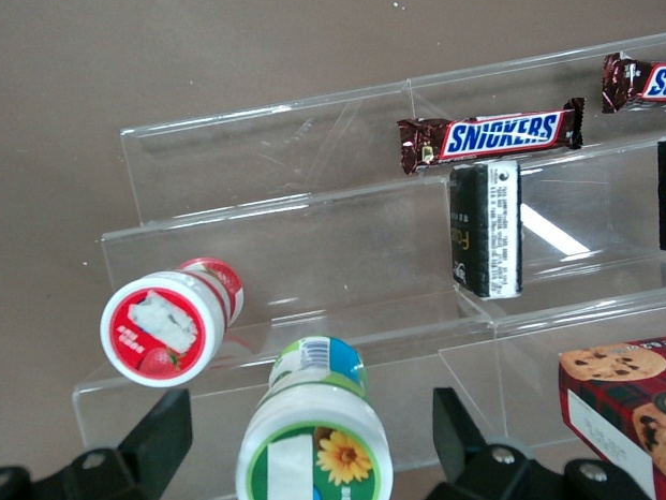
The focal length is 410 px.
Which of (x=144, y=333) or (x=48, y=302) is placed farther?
(x=48, y=302)

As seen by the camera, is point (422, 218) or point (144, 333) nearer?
point (144, 333)

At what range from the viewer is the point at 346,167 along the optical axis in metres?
0.36

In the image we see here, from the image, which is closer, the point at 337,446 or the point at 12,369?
the point at 337,446

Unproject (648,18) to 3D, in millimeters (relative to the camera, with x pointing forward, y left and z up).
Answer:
(346, -269, 198)

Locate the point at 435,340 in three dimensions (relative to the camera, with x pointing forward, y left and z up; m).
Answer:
(0.229, -0.058, -0.051)

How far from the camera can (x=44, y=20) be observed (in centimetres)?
34.1

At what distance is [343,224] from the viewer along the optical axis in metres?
0.36

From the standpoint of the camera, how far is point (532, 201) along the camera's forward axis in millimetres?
353

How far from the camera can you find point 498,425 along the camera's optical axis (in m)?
0.23

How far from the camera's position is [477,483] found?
85mm

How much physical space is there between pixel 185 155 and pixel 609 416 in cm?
34.0

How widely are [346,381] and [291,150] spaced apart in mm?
235

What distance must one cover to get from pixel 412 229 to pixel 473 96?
12.6cm

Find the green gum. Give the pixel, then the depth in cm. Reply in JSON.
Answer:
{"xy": [315, 449], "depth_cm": 13.7}

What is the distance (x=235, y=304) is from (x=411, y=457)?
0.14 m

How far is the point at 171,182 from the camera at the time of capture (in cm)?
35.6

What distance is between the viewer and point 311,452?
137 millimetres
